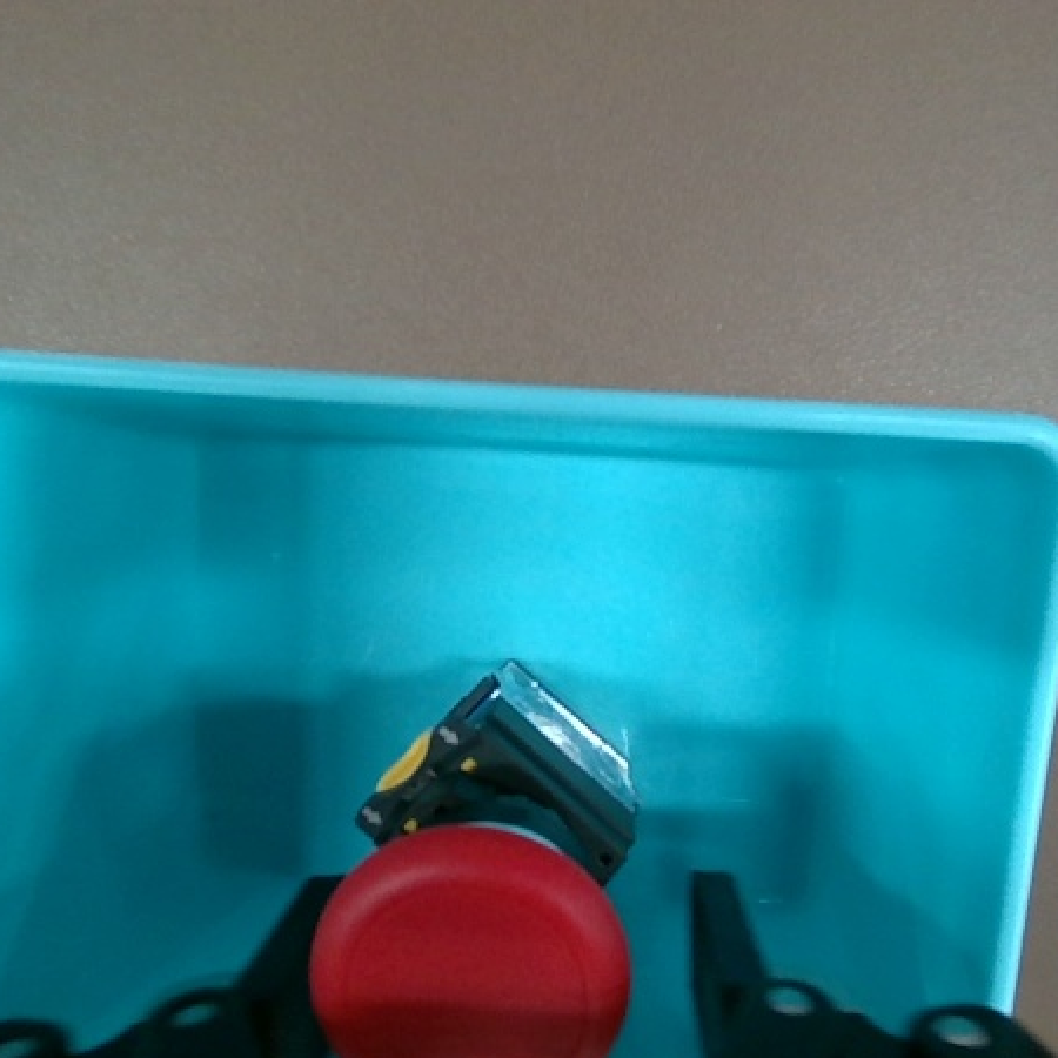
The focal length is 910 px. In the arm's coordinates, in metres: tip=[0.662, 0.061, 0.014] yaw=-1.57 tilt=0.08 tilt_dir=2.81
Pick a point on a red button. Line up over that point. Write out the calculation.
Red button: pixel (469, 958)
Where the gripper would land: (531, 860)
Offset right in the image ≈ -0.001 m
Offset up in the image ≈ 0.027 m (as if seen from straight overhead; perspective puts the point's pixel below the landing spot)
Image right, in the arm's axes = (cos(yaw), sin(yaw)) = (cos(-1.57), sin(-1.57)) = (0.001, -1.000)
Image up, in the arm's axes = (-sin(yaw), cos(yaw)) = (1.000, 0.001)
Move = offset right · image right + offset up · image up = -0.001 · (0.001, -1.000) + 0.027 · (1.000, 0.001) = (0.027, 0.001) m
Target = tip + move = (0.662, 0.061) + (0.027, 0.001) = (0.689, 0.062) m
Distance to move = √(0.027² + 0.001²) = 0.027 m
Lined up to begin with (within 0.02 m)? 0.027 ≥ 0.02, so no
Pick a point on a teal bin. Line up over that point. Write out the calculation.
Teal bin: pixel (182, 593)
Where the gripper would land: (531, 860)
Offset right in the image ≈ -0.065 m
Offset up in the image ≈ 0.058 m
Image right, in the arm's axes = (cos(yaw), sin(yaw)) = (cos(-1.57), sin(-1.57)) = (0.001, -1.000)
Image up, in the arm's axes = (-sin(yaw), cos(yaw)) = (1.000, 0.001)
Move = offset right · image right + offset up · image up = -0.065 · (0.001, -1.000) + 0.058 · (1.000, 0.001) = (0.058, 0.065) m
Target = tip + move = (0.662, 0.061) + (0.058, 0.065) = (0.720, 0.126) m
Distance to move = √(0.058² + 0.065²) = 0.087 m
Lined up to begin with (within 0.02 m)? 0.087 ≥ 0.02, so no
